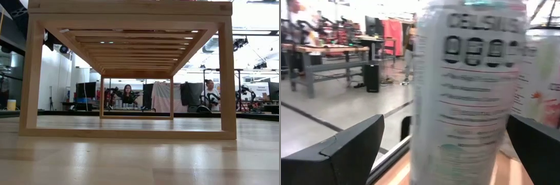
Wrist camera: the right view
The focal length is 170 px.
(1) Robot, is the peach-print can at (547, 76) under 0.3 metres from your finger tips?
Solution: Yep
